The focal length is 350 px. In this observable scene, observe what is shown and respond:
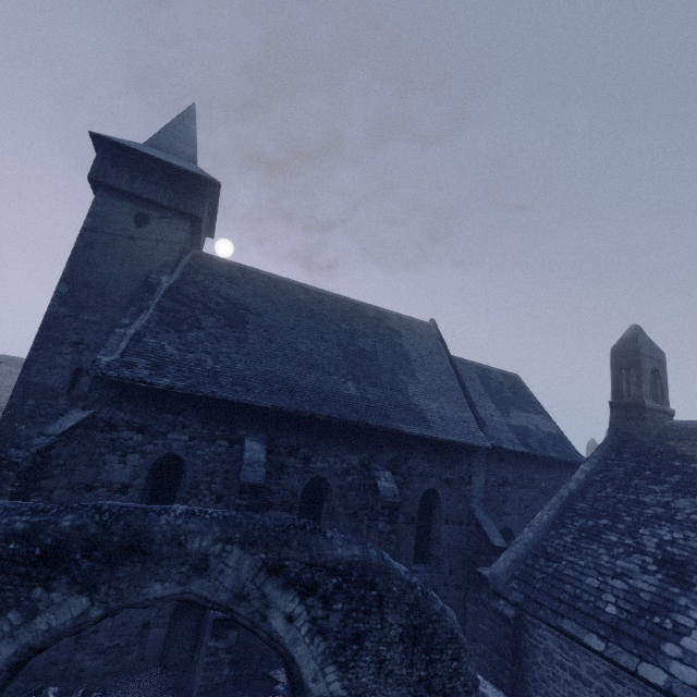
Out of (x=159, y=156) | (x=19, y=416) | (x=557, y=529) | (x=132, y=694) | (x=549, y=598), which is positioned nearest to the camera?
(x=132, y=694)

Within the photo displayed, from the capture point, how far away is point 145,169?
512 inches

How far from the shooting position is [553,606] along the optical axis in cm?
937

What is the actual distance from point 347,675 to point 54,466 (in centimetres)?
773

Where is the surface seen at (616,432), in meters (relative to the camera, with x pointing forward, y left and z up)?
(13.83, -10.65, -3.35)

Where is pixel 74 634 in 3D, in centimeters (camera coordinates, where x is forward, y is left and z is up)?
(513, 403, -421)

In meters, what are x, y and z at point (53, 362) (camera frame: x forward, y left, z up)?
(10.90, 9.21, -0.43)

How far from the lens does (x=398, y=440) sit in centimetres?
1238

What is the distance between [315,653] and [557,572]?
7974mm

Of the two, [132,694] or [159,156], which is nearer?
[132,694]

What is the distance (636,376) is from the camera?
45.5 ft

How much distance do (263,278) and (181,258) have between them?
3323 millimetres

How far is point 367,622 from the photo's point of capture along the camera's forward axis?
6352 millimetres

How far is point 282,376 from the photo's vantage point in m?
11.7

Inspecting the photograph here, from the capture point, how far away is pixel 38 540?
16.9 ft

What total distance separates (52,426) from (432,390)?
40.9 ft

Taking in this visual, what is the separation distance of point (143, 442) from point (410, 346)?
447 inches

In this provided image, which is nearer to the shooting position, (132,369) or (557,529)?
(132,369)

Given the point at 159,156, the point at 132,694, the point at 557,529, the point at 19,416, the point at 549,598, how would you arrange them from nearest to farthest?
the point at 132,694, the point at 549,598, the point at 19,416, the point at 557,529, the point at 159,156

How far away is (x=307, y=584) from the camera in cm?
612

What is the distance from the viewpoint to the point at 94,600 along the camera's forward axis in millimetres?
5234

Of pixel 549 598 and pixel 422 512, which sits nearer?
pixel 549 598

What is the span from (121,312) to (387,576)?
1145cm
